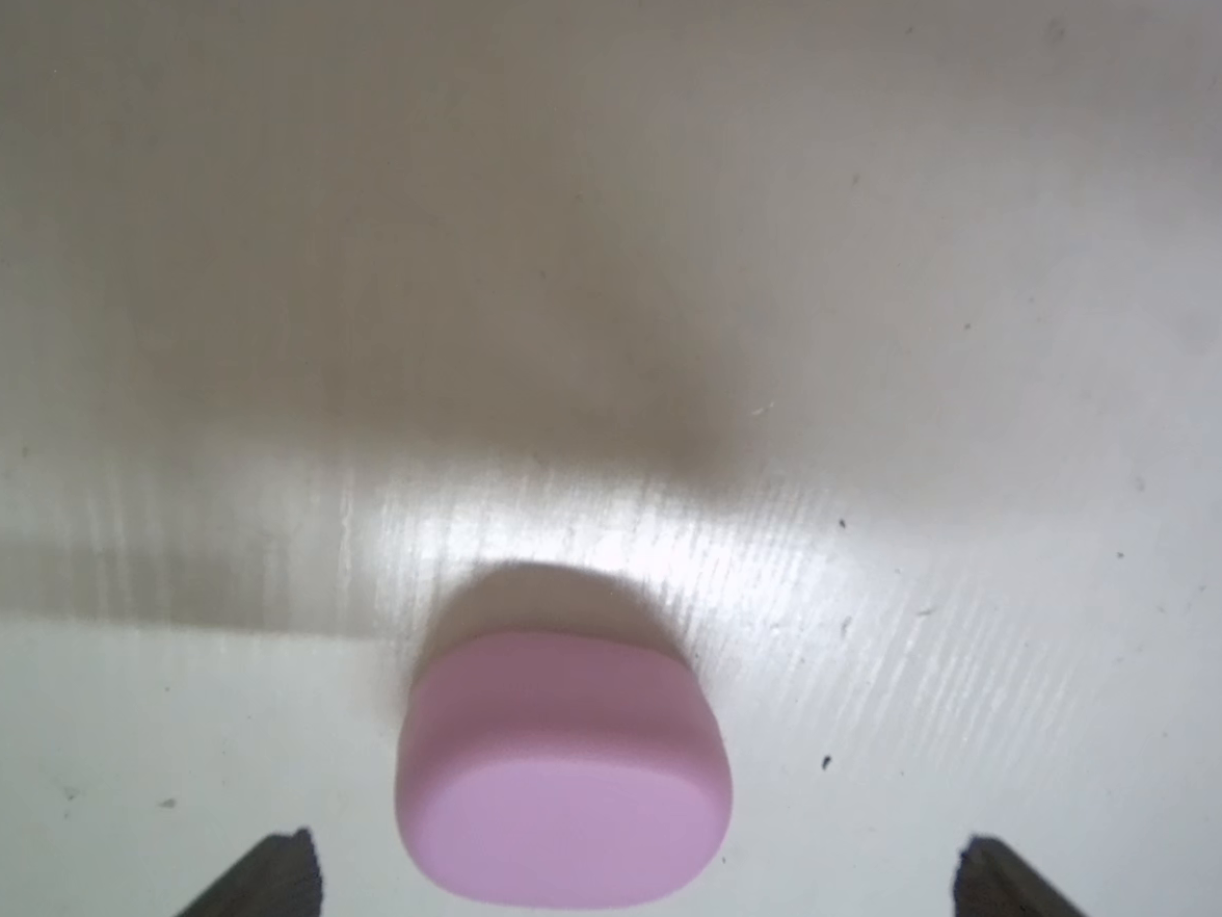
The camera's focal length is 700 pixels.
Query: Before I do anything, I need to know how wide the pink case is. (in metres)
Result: 0.05 metres.
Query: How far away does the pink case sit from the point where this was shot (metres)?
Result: 0.11 metres.
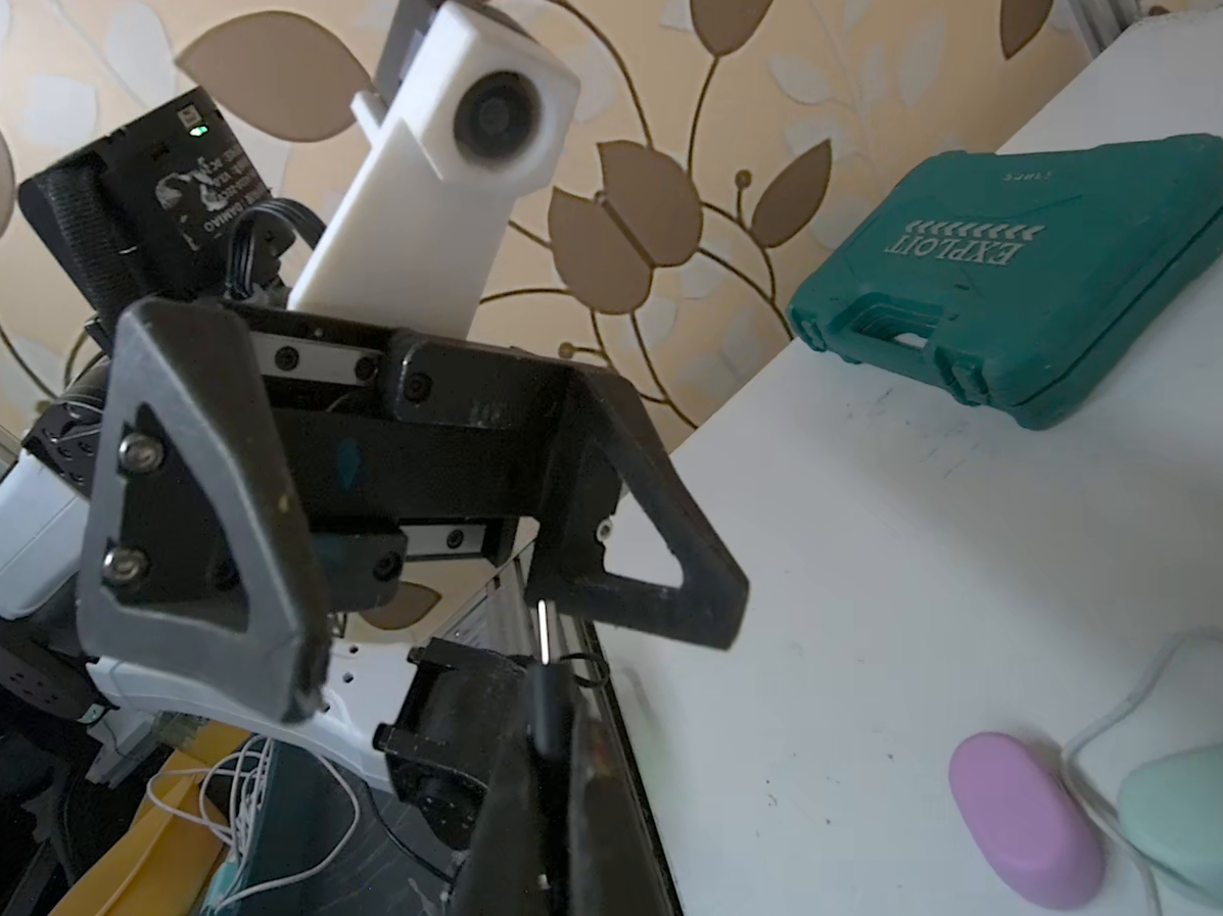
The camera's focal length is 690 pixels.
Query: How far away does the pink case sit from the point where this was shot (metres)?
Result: 0.27 metres.
